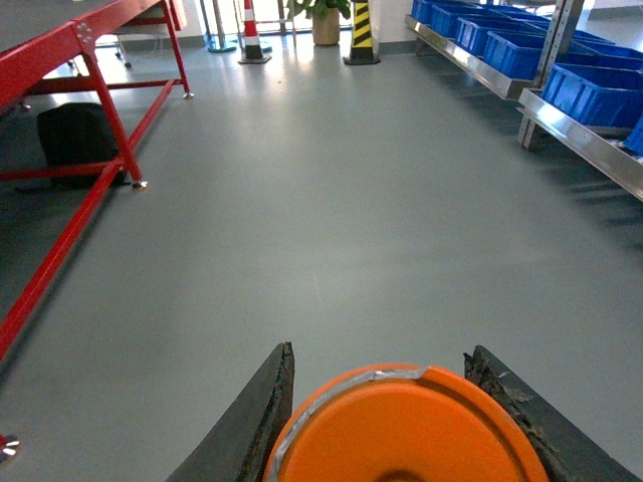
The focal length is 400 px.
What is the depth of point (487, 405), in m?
0.068
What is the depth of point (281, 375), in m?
0.081
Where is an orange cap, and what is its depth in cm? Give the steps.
Location: (385, 422)
Edges: (287, 423), (514, 423)
Size in pixels = 514 - 287 = 227 px
Actual size ≈ 3.8 cm
Distance = focal length · actual size / size in pixels = 400 · 3.8 / 227 = 6.7 cm
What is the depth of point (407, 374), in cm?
7.1
